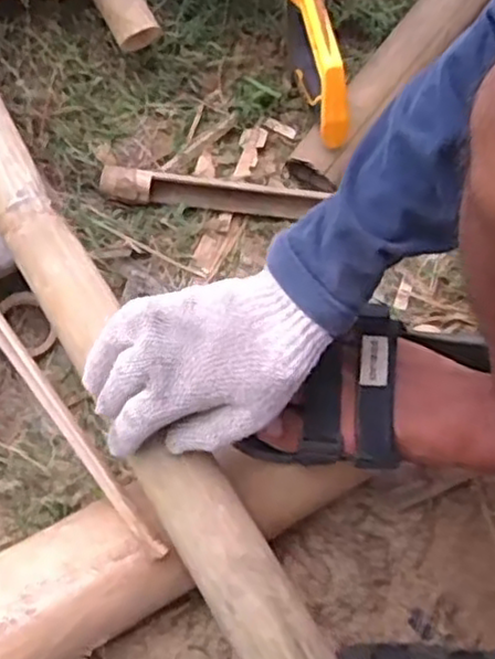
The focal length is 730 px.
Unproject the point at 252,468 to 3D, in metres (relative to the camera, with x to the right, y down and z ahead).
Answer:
(0.000, 0.098, 0.593)

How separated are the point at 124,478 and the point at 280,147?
1.300 ft

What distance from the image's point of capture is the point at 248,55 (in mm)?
782

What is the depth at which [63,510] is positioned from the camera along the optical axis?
25.94 inches

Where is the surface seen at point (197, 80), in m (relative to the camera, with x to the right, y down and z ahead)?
(-0.055, -0.272, 0.763)

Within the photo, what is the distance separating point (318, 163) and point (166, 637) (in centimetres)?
44.1

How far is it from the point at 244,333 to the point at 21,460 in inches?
11.06

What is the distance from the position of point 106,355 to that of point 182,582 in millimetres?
175

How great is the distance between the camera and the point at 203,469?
1.772ft

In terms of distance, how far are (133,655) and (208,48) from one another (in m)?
0.57

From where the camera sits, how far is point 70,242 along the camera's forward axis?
1.868 ft

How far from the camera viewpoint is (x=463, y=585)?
71.2 cm

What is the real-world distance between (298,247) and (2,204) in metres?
0.25

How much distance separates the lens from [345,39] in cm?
80.9

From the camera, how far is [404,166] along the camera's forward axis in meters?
0.46

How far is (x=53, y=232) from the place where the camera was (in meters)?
0.57

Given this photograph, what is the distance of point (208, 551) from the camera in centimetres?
53.3

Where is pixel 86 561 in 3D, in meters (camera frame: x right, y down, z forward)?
(-0.117, 0.158, 0.559)
